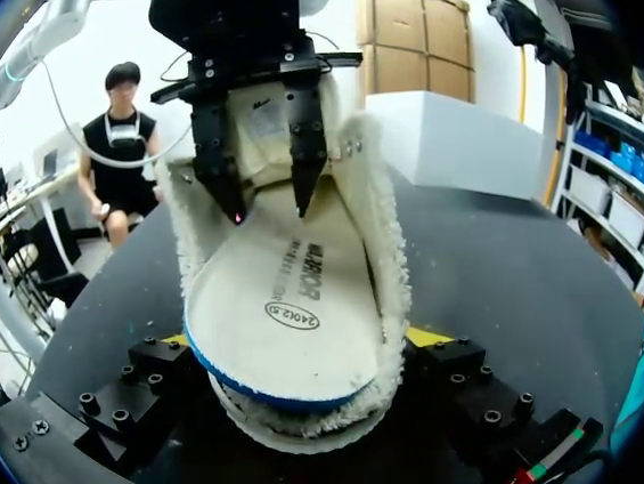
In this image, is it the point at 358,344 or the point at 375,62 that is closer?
the point at 358,344

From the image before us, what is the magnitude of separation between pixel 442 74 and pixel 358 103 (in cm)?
61.0

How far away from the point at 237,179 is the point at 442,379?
5.80 inches

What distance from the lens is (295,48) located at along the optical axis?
11.0 centimetres

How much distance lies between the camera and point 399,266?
0.09 meters

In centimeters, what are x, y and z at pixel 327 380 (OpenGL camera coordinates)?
(0.2, -4.1, -6.3)

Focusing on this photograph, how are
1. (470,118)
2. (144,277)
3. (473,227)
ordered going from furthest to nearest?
(470,118) > (473,227) > (144,277)

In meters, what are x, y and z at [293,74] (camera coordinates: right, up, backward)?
(-0.016, 0.100, -0.119)

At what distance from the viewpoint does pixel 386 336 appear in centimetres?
8.1

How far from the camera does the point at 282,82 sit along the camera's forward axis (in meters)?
0.13

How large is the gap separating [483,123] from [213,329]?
41.6 cm

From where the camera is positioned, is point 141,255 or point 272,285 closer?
point 272,285

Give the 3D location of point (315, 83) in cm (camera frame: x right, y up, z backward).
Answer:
(-0.3, 9.6, -12.5)

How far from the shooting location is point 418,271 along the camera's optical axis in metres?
0.17

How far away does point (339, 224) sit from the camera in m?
0.14

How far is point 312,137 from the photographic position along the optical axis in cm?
13.3

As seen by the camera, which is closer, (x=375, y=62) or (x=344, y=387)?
(x=344, y=387)

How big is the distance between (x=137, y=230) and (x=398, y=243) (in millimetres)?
263

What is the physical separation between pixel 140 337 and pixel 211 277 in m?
0.08

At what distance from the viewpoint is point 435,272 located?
16.7cm

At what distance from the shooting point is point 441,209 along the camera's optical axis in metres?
0.27

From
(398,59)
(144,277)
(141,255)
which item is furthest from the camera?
(398,59)

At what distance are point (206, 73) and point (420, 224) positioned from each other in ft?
0.74
